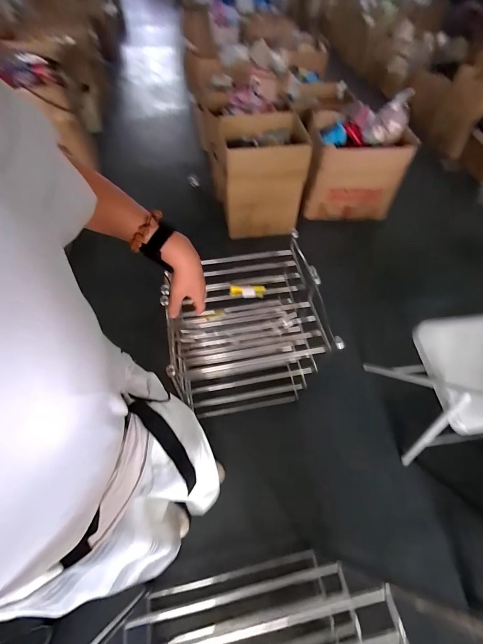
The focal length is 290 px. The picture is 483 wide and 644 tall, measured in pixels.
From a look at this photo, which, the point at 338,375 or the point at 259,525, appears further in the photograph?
the point at 338,375

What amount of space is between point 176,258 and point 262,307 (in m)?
0.743

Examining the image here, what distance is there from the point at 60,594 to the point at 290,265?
104.8cm

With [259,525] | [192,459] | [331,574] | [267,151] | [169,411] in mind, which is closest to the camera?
[169,411]

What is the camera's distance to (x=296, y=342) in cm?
112.3

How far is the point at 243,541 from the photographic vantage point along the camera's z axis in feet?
3.693

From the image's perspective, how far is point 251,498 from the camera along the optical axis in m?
1.253

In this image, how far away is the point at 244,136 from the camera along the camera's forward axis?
2002mm

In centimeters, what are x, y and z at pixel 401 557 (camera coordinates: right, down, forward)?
(58.4, 85.6, 104.4)

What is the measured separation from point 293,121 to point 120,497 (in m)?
1.941

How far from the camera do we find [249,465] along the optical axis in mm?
1337

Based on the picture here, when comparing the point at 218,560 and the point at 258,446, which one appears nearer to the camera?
the point at 218,560

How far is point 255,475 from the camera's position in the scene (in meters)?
1.313

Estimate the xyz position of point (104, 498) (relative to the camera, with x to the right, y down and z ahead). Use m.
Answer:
(-0.165, 0.213, 0.346)

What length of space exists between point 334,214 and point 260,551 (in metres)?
2.088

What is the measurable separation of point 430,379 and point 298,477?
702 mm

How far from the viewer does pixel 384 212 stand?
6.689 ft

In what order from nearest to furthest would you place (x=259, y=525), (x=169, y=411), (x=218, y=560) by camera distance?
(x=169, y=411) < (x=218, y=560) < (x=259, y=525)

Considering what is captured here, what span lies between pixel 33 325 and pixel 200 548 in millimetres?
1251

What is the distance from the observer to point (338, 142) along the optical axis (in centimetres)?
215.8

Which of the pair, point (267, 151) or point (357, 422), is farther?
point (267, 151)

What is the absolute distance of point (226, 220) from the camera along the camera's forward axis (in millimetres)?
2307

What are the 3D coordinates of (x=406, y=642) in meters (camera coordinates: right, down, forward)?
(0.274, 0.534, 0.478)
